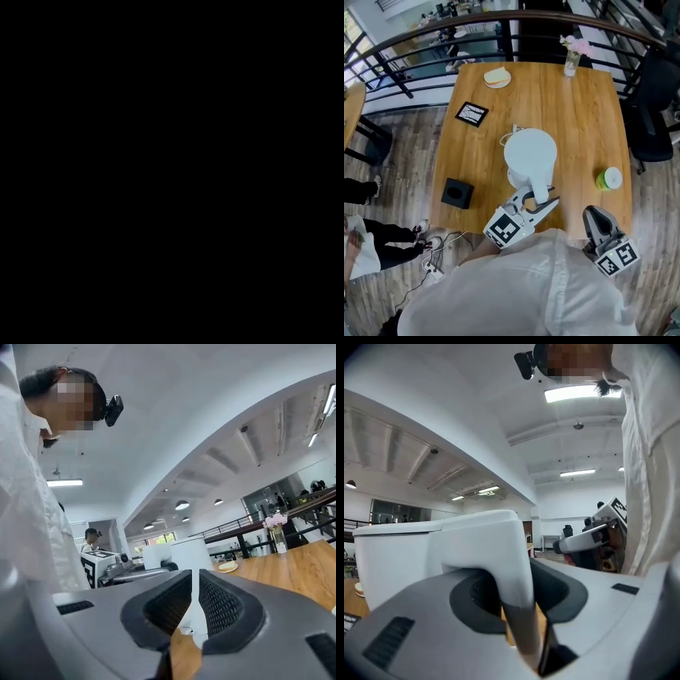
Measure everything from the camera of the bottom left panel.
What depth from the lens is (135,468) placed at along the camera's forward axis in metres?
2.854

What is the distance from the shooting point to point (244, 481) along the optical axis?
5.153 meters

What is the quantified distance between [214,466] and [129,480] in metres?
3.546

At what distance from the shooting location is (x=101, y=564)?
200mm

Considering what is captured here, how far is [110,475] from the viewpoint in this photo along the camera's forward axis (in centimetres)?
358.6

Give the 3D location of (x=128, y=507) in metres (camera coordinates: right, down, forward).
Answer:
(-1.141, -0.129, 3.276)

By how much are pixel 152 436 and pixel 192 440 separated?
3.995 ft

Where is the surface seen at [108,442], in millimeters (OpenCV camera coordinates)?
(-1555, -1701, 2493)

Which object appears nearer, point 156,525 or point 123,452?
point 123,452

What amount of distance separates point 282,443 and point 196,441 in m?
4.730

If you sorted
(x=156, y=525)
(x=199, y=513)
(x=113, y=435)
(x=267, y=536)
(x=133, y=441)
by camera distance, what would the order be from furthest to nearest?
1. (x=199, y=513)
2. (x=156, y=525)
3. (x=267, y=536)
4. (x=133, y=441)
5. (x=113, y=435)

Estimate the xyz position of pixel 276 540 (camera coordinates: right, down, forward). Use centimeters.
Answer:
(67.5, 18.1, 48.6)

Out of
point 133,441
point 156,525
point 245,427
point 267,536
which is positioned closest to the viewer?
point 245,427

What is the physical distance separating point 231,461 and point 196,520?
13.979ft

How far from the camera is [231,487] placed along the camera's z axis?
5.697 metres

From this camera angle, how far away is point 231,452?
3.787 meters

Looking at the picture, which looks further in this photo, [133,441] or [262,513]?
[262,513]

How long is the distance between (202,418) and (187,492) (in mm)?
4888

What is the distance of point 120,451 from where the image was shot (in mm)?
2864

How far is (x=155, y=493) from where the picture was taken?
2.371 metres

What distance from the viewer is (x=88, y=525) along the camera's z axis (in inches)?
126.81

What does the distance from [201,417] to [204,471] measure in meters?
3.644

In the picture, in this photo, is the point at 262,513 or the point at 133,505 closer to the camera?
the point at 133,505
